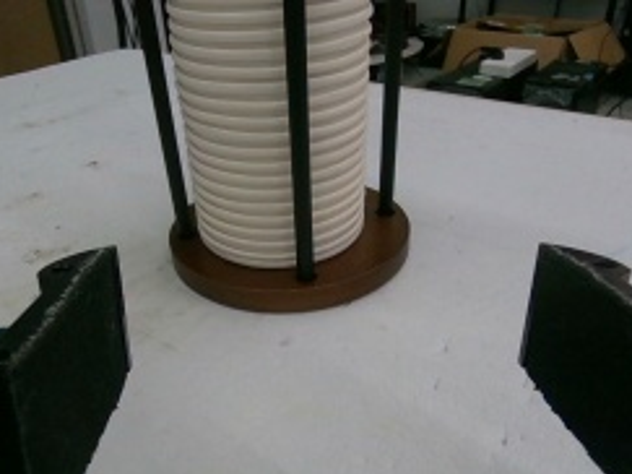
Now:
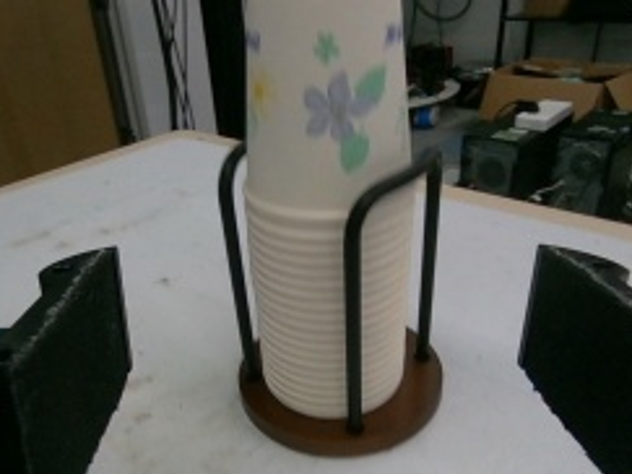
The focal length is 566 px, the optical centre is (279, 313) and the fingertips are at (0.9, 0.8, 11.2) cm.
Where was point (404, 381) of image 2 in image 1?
[364, 233]
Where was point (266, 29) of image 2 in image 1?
out of view
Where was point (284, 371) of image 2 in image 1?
[223, 229]
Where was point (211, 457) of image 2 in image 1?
[135, 317]
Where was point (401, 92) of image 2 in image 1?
out of view
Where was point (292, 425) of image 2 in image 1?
[231, 278]
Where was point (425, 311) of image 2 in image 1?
[387, 170]
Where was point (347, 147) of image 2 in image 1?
out of view
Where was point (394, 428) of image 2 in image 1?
[352, 277]
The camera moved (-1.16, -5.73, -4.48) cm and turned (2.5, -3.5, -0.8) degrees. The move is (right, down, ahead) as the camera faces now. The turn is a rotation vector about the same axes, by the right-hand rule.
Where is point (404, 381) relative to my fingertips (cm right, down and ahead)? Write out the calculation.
Same point in image 1: (364, 233)
Lens distortion: small
Without the rotation = (364, 233) rotated by (-2.5, 3.5, 0.8) degrees = (400, 259)
Disparity in y = 259 - 381 = -122 px
Pixels from centre = 259 - 313 = -54 px
Depth = (focal length * move down - pixels from centre * move ahead) / disparity = (566 * (-5.73) - (-54) * (-4.48)) / (-122) = (-3243.18 - 241.92) / (-122) = -3485.1 / (-122) = 28.6 cm
Right of the camera = (x - centre x) * depth / focal length = (404 - 279) * 28.6 / 566 = 6.3 cm
Down from the camera = (y - centre y) * depth / focal length = (381 - 313) * 28.6 / 566 = 3.4 cm
From the fingertips = (right, down, depth) - fingertips = (6.3, 3.4, 28.6) - (0.9, 0.8, 11.2) = (5.4, 2.6, 17.4) cm
If I closed now, would that point be between the fingertips? no
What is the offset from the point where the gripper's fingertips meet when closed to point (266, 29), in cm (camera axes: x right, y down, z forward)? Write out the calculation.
Same point in image 1: out of view, so can't triangulate
Depth ~ 18.9 cm
Right of the camera = (x - centre x) * depth / focal length = (266 - 279) * 18.9 / 566 = -0.4 cm
Down from the camera = (y - centre y) * depth / focal length = (29 - 313) * 18.9 / 566 = -9.5 cm
From the fingertips = (right, down, depth) - fingertips = (-0.4, -9.5, 18.9) - (0.9, 0.8, 11.2) = (-1.3, -10.3, 7.7) cm
If I closed now, would that point be between the fingertips? no
